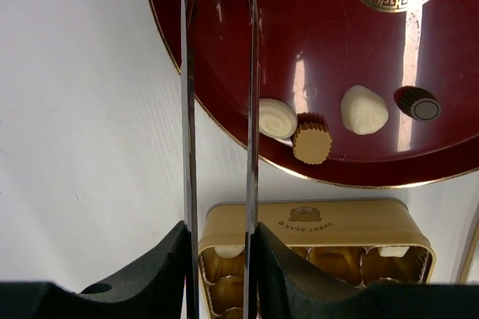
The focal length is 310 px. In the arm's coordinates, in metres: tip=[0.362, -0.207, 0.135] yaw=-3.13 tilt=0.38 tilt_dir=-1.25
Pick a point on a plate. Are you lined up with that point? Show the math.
Plate: pixel (324, 47)
Going straight down, the gripper lands at: (239, 141)
Gap right in the picture ~ 0.056 m
Gap up in the picture ~ 0.071 m
Picture right, in the arm's axes = (cos(yaw), sin(yaw)) = (cos(-3.13), sin(-3.13)) = (-1.000, -0.012)
Picture up, in the arm's axes = (-sin(yaw), cos(yaw)) = (0.012, -1.000)
Move = gap right * picture right + gap up * picture up = 0.056 * (-1.000, -0.012) + 0.071 * (0.012, -1.000) = (-0.055, -0.072) m
New position = tip + move = (0.362, -0.207) + (-0.055, -0.072) = (0.307, -0.279) m
Distance to move = sqrt((-0.055)**2 + (-0.072)**2) = 0.091 m
Lined up (within 0.02 m)? 0.091 >= 0.02, so no
